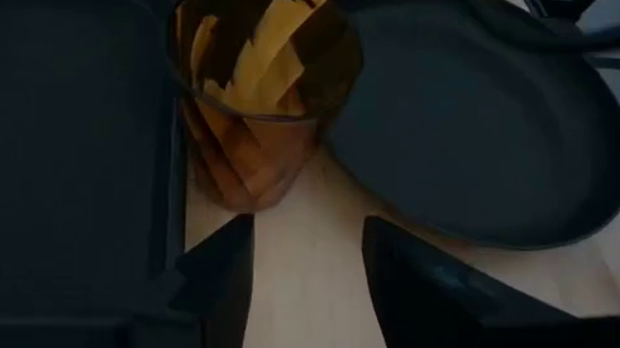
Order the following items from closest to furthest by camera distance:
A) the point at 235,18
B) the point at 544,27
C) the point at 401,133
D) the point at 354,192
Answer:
the point at 235,18 < the point at 354,192 < the point at 401,133 < the point at 544,27

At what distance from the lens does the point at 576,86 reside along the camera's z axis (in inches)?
14.18

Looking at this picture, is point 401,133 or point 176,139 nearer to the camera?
point 176,139

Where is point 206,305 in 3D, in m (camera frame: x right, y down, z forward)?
(-0.015, 0.020, 0.060)

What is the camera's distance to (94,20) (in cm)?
30.2

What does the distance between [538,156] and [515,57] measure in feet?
0.34

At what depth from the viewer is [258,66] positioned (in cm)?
23.6

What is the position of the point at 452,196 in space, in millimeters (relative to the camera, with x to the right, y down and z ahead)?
(98, 16, 291)

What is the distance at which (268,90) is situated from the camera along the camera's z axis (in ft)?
0.79

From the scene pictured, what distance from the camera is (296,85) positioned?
0.769 ft

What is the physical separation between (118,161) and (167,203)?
0.162 feet

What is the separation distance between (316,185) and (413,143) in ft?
0.28

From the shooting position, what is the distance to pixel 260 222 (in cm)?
25.1

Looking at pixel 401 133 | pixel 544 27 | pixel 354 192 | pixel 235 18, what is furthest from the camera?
pixel 544 27

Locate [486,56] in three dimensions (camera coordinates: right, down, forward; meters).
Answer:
(0.156, -0.105, 0.375)

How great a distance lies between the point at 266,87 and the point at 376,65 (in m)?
0.13

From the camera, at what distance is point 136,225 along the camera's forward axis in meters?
0.23

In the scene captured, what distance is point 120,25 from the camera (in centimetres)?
30.5

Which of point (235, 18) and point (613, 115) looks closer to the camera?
point (235, 18)

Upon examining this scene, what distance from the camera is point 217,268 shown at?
0.07 m

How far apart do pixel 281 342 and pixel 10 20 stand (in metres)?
0.30

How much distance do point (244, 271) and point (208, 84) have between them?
0.17 meters

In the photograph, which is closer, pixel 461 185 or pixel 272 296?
pixel 272 296
